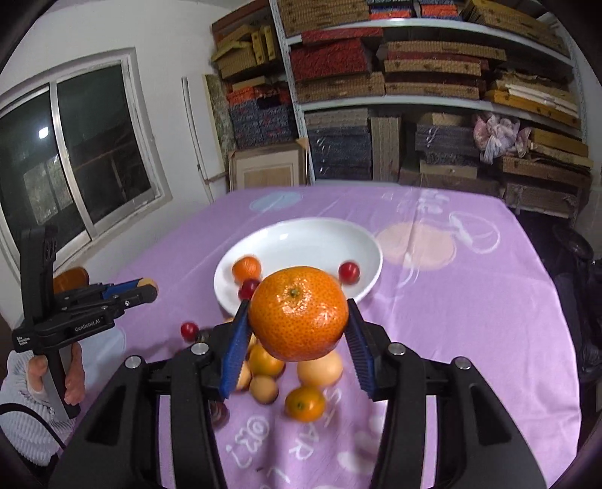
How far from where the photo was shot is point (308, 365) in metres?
0.206

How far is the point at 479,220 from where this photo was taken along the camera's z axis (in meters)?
0.401

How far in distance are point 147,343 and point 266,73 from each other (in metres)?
1.914

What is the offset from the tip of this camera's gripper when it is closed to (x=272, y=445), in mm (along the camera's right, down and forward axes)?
(-24, 150, 29)

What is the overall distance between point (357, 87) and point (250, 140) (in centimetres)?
92.1

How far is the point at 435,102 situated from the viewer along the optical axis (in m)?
0.867

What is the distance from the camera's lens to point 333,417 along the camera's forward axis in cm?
17.6

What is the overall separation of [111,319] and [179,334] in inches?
6.76

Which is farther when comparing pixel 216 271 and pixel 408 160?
pixel 408 160

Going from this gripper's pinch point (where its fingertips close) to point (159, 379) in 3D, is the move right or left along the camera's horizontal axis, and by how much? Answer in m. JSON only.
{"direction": "left", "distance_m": 0.048}

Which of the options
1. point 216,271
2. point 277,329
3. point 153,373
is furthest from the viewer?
point 216,271

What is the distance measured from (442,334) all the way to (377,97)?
1237 mm

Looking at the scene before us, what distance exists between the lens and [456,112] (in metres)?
0.913

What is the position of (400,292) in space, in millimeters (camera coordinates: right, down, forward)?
(144, 62, 298)

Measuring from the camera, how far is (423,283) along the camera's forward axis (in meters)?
0.300

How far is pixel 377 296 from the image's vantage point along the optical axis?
29.2cm

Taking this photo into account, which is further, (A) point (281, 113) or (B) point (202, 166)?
(B) point (202, 166)

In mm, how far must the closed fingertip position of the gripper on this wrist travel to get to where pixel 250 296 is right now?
179

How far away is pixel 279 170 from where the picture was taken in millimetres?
1457

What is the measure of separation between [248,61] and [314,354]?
5.900 ft

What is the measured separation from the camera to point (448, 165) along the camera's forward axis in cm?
101.0

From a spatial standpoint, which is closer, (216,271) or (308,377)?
(308,377)

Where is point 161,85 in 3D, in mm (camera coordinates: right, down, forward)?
(-909, -1079, 1056)

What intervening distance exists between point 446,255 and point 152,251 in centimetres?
70.2

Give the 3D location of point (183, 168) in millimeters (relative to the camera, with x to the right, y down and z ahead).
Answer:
(-786, -549, 1396)

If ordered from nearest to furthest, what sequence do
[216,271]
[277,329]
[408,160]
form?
[277,329]
[216,271]
[408,160]

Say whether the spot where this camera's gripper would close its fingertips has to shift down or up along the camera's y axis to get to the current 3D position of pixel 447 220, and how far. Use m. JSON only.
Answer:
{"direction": "up", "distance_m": 0.096}
